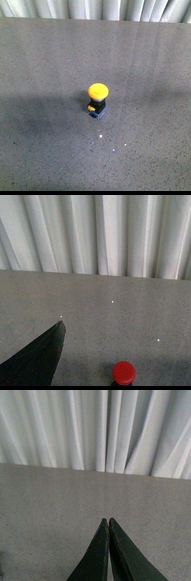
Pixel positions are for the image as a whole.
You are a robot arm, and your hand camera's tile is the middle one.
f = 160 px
Operator: What's the straight-line gap from fingertip to the button at x=124, y=373? No need to be exact.
Robot: Around 182 mm
